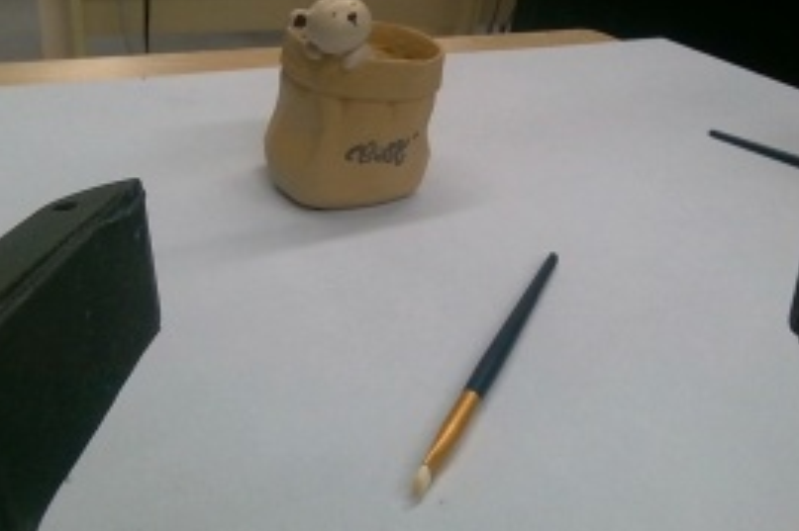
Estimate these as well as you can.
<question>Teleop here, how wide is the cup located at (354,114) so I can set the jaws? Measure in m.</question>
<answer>0.074 m</answer>
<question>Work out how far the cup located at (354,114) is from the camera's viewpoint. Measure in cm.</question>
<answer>29.2 cm</answer>
